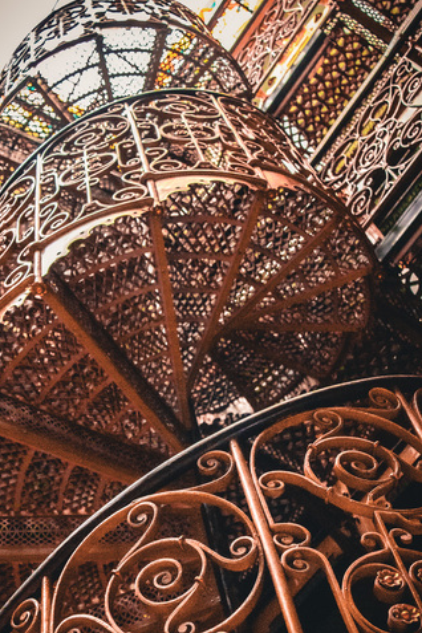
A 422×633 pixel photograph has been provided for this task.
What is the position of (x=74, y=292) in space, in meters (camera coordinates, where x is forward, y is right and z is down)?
(3.83, -0.83, -0.14)

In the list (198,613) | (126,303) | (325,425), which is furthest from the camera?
(126,303)

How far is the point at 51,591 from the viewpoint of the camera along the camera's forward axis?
215cm

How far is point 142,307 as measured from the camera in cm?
416

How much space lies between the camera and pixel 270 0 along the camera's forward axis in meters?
7.75

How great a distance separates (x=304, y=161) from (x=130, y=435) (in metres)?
2.24

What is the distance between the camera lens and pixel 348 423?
15.7 ft

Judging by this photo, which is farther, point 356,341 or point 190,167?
point 356,341

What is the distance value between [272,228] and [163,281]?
110 cm

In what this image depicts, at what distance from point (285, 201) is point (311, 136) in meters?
3.14

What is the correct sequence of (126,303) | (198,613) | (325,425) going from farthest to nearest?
(126,303) > (198,613) > (325,425)

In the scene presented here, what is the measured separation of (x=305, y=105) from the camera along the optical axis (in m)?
7.02

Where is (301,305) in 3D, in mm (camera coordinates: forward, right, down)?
(4444, 629, -72)

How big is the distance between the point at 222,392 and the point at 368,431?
1.17 m

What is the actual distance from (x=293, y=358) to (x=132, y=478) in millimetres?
1507

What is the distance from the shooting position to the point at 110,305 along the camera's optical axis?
3.87m

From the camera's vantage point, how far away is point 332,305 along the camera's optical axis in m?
4.37

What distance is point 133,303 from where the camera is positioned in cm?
404

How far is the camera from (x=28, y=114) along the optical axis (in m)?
7.08

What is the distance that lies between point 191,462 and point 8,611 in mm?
839

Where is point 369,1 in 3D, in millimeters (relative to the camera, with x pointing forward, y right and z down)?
(6245, 1506, -2996)

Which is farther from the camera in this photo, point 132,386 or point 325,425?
point 132,386

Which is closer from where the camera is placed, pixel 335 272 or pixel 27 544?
pixel 27 544
